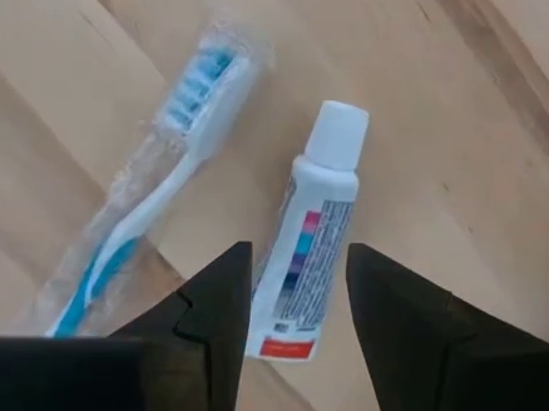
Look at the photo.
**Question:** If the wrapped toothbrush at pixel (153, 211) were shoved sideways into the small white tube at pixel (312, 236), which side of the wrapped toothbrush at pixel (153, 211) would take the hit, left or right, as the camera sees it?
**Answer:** Right

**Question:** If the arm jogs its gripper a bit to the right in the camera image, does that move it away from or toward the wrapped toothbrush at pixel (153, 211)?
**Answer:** Away from

